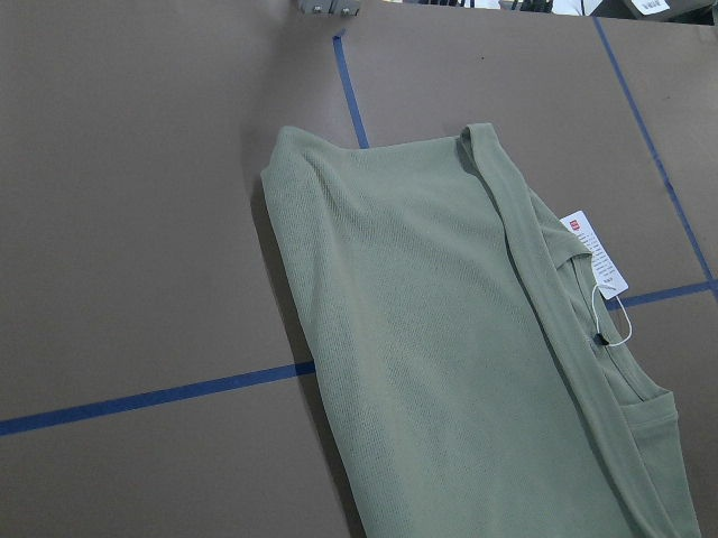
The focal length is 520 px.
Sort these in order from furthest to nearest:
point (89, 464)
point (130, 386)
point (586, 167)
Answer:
point (586, 167), point (130, 386), point (89, 464)

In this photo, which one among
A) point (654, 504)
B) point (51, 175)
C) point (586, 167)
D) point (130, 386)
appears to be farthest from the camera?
point (586, 167)

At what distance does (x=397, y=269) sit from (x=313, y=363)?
0.391 ft

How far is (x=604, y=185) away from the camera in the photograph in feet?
2.033

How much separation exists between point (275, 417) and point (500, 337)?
0.224 metres

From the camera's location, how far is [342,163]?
51.2 centimetres

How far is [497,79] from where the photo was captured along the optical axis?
2.053ft

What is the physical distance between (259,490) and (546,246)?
36.7cm

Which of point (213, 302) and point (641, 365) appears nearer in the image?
point (213, 302)

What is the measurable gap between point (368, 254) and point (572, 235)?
238 millimetres

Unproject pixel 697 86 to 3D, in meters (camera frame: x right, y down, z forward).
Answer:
(0.489, -0.269, 0.752)

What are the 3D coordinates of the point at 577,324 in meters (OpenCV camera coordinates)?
(0.216, 0.052, 0.519)

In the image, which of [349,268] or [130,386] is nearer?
[130,386]

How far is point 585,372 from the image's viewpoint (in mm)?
506

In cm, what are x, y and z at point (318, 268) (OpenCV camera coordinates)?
(-3.5, -0.3, 44.5)

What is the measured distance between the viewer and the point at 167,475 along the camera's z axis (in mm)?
372

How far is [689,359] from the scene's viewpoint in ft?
1.860

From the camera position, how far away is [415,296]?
18.96 inches

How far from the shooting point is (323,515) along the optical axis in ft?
1.299

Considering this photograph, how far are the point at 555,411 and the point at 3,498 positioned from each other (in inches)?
17.37

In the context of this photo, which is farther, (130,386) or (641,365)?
(641,365)

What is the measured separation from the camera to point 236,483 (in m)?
0.385

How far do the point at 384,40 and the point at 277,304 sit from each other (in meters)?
0.337
